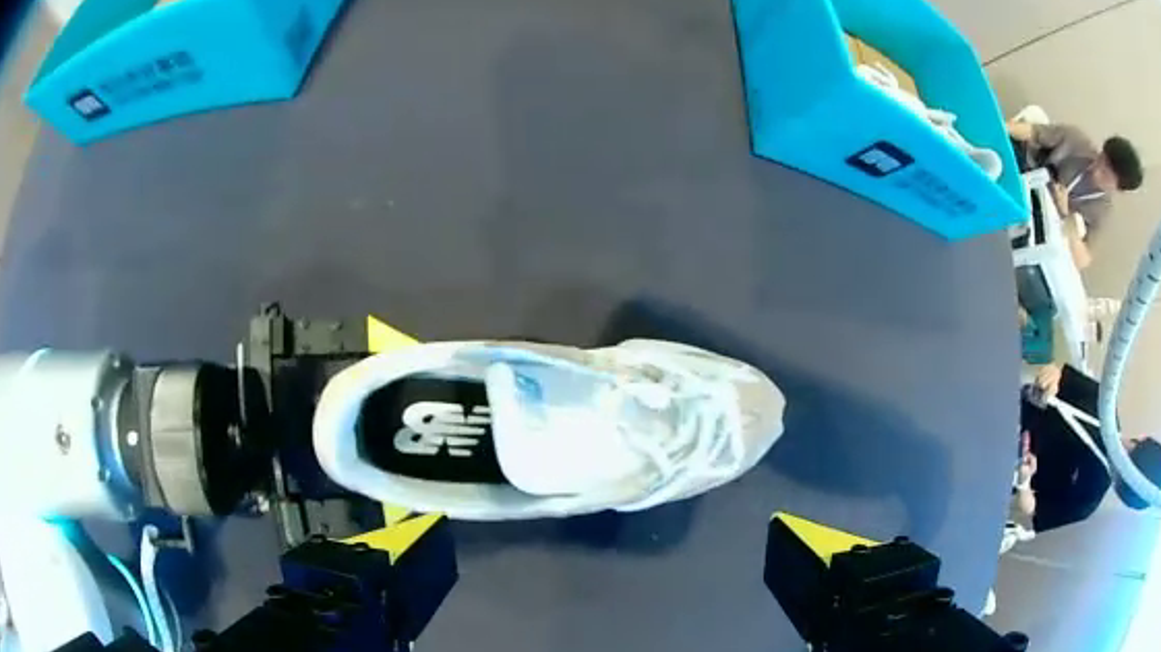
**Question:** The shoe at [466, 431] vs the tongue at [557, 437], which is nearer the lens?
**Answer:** The tongue, I think.

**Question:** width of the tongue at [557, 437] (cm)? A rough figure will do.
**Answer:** Looks like 6 cm.

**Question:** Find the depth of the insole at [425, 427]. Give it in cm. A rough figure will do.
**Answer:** About 23 cm.

